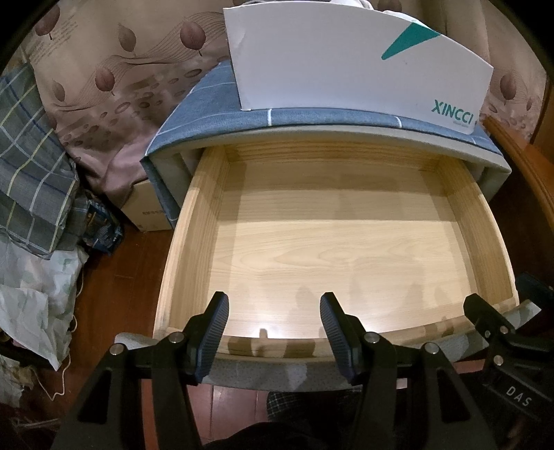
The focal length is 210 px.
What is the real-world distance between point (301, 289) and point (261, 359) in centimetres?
12.4

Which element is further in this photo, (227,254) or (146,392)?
(146,392)

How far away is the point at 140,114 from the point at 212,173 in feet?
1.478

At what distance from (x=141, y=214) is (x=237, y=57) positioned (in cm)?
62.1

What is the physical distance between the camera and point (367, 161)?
32.0cm

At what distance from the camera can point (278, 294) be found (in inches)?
9.05

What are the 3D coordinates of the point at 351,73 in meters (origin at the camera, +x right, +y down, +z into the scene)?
(0.070, -0.148, 0.139)

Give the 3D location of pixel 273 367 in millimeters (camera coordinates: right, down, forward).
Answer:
(0, 72, 103)

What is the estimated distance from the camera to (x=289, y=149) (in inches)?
12.34

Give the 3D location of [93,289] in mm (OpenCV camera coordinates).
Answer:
(-698, 197, 586)

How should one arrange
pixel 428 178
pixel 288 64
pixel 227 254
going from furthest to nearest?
pixel 428 178, pixel 227 254, pixel 288 64

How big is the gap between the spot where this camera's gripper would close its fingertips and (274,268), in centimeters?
11.5

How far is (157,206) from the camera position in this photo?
0.567 metres

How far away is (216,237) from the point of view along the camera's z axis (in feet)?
0.894

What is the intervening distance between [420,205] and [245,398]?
575mm

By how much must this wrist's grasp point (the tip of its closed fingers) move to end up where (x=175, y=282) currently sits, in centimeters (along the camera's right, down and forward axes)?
(-8.7, 0.5, 4.2)

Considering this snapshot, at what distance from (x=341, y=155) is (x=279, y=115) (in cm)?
18.7

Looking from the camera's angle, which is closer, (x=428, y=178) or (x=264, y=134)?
(x=264, y=134)

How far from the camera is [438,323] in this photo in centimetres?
12.8

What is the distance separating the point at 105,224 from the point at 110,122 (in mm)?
361

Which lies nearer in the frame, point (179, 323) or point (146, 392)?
point (179, 323)

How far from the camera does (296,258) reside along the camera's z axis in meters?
0.250

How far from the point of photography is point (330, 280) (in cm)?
23.3

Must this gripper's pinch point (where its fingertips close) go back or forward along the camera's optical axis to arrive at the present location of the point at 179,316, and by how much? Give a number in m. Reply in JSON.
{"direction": "forward", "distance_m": 0.041}

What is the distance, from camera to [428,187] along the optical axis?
0.291 metres

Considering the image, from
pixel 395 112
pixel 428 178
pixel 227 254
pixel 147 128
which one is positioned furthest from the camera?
pixel 147 128

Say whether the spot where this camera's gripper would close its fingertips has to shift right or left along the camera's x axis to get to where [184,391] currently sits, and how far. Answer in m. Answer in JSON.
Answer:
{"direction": "left", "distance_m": 0.028}
